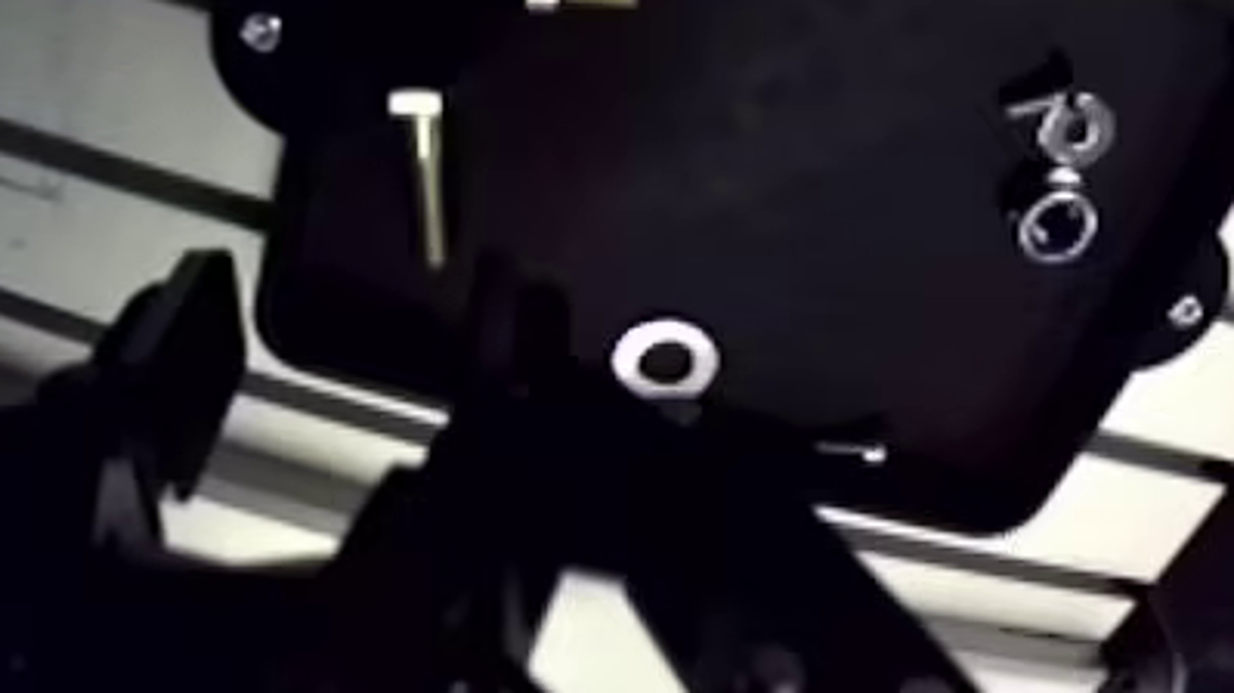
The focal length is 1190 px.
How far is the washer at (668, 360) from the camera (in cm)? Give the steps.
True size ~ 2.5 cm
Edges: (610, 360), (719, 360)
Size in the image = 719 - 610 = 109 px
Distance = focal length * true size / size in the image = 1190 * 2.5 / 109 = 27.3 cm
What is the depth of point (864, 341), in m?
0.272
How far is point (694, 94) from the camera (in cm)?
24.4
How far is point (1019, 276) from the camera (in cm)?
26.2
